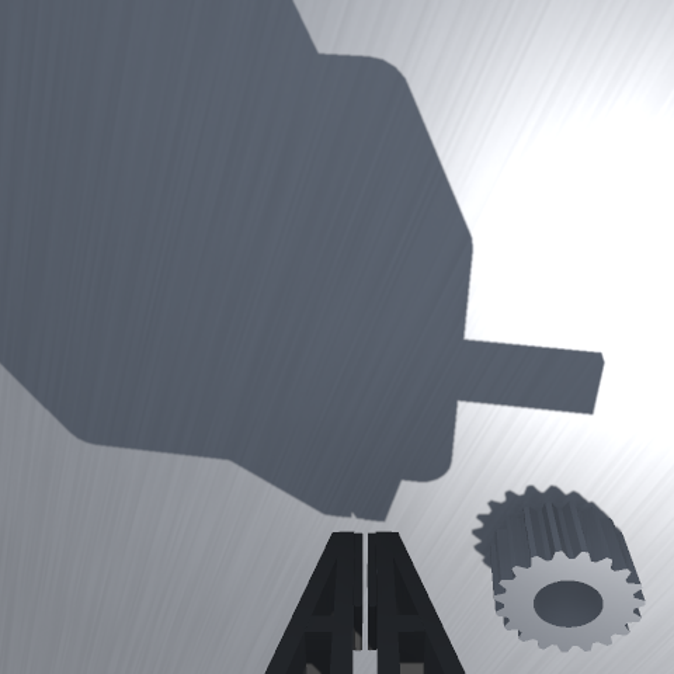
Distance from the claw tips to the spot at pixel (238, 257) is estimated at 62 millimetres.
Seen from the wrist camera, the spot at pixel (424, 263) sits off the gripper axis vertically, at 57 millimetres up.
The planar move that aligns the end effector with the spot at pixel (333, 87) is 4 millimetres to the left and 84 millimetres up.
The axial distance from the jaws to the spot at pixel (424, 263) is 7 millimetres.
With the gripper as reference, the gear sits to the right.
The arm's lateral step to align the jaws with the spot at pixel (424, 263) is 10 millimetres to the right.
The gear has a depth from the camera of 104 millimetres.
